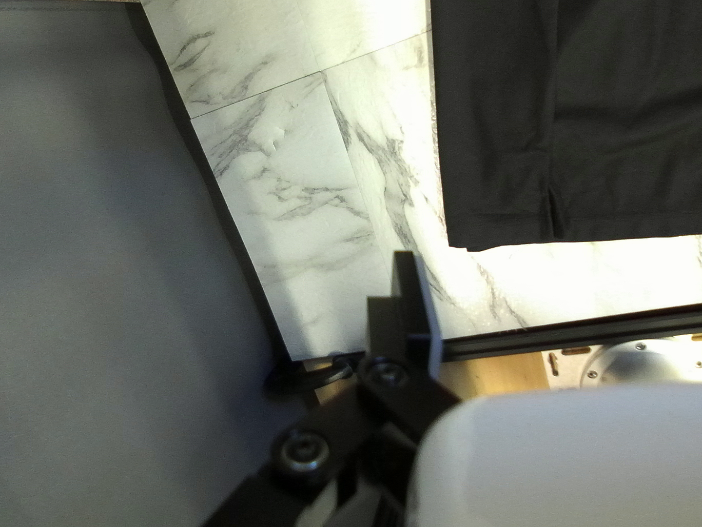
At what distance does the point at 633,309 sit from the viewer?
0.52 meters

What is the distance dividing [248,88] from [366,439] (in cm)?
49.7

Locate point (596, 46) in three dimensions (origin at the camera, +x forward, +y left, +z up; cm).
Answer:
(43.9, -19.9, 17.5)

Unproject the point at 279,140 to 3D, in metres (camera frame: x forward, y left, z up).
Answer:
(0.552, 0.073, 0.126)

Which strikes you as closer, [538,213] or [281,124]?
[538,213]

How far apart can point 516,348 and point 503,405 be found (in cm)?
50.9

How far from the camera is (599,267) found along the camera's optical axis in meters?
0.51

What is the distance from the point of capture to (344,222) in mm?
569

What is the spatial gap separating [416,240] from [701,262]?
0.26 m

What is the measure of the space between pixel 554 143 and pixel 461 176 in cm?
8.5

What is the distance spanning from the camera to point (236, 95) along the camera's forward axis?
21.47 inches

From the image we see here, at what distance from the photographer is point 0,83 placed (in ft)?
1.37

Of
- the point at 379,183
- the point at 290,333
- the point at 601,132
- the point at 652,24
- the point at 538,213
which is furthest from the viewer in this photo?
the point at 290,333

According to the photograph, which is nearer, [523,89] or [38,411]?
[38,411]

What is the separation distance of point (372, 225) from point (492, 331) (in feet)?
0.57

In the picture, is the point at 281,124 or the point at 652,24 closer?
the point at 652,24

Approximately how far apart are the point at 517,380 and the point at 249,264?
33.1 centimetres

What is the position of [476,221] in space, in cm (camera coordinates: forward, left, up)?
(51.9, -12.1, 4.0)

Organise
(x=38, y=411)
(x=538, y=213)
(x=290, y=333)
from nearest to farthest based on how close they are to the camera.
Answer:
(x=38, y=411) → (x=538, y=213) → (x=290, y=333)

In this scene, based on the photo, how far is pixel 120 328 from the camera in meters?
0.47

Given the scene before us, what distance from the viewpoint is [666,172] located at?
0.46m

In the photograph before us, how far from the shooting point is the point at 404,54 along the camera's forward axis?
0.49 m

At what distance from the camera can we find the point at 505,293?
55.3 centimetres
